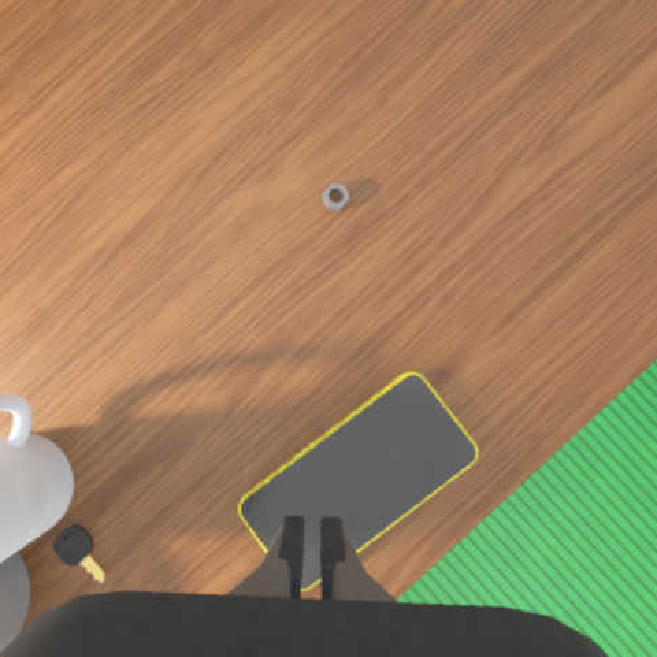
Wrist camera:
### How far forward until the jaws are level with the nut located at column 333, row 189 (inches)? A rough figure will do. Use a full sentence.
Along the gripper's pointing direction, the nut located at column 333, row 189 lies ahead of the fingertips by 6 in.

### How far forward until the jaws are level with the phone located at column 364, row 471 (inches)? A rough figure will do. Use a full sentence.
Along the gripper's pointing direction, the phone located at column 364, row 471 lies ahead of the fingertips by 6 in.

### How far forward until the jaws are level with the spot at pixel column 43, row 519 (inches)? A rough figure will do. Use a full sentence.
Along the gripper's pointing direction, the spot at pixel column 43, row 519 lies ahead of the fingertips by 5 in.

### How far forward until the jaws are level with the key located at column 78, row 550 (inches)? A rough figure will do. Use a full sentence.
Along the gripper's pointing direction, the key located at column 78, row 550 lies ahead of the fingertips by 6 in.

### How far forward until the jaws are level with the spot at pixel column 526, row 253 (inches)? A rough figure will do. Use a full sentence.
Along the gripper's pointing direction, the spot at pixel column 526, row 253 lies ahead of the fingertips by 7 in.

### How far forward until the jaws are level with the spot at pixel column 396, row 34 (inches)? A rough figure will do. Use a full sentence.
Along the gripper's pointing direction, the spot at pixel column 396, row 34 lies ahead of the fingertips by 7 in.

